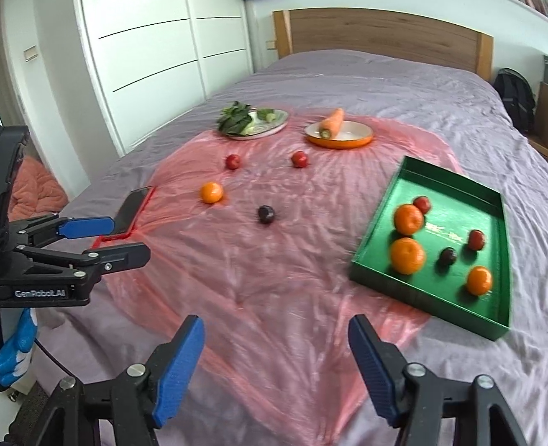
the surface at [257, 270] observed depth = 32.9 cm
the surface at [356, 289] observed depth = 28.6 cm
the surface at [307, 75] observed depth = 121.7 cm
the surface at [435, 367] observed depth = 19.5 cm
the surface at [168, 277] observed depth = 33.9 cm
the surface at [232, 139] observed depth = 67.3 cm
